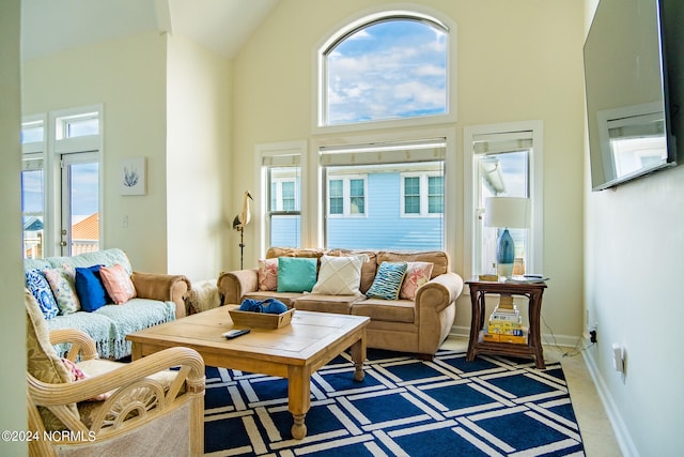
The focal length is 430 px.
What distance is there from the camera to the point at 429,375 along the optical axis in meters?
3.19

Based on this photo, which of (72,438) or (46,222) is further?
(46,222)

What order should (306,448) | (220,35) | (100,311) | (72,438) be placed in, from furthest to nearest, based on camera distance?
(220,35), (100,311), (306,448), (72,438)

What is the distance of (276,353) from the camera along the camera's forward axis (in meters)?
2.25

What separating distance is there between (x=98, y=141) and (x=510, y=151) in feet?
14.5

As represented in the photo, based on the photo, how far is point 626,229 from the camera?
2180 mm

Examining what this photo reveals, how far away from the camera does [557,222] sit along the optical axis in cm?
397

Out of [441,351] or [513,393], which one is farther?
[441,351]

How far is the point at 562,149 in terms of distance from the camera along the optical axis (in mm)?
3936

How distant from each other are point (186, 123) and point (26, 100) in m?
2.22

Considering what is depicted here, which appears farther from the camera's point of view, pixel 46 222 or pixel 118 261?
pixel 46 222

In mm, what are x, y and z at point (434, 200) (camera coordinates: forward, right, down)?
(4516, 963, -289)

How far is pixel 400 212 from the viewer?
15.4 ft

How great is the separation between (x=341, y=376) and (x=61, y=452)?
79.8 inches

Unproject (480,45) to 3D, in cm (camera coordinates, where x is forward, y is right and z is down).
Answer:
(422, 135, -178)

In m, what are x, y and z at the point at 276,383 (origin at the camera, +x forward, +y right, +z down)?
(2.99, -0.45, 1.07)

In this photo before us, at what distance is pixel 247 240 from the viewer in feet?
17.5

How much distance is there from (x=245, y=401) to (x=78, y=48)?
179 inches

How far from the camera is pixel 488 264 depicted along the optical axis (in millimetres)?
4309

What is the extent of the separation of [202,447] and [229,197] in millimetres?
3865

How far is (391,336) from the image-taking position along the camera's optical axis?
3.59 meters

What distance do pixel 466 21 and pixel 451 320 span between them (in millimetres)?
2901

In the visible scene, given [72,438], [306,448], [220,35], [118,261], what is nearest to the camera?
[72,438]
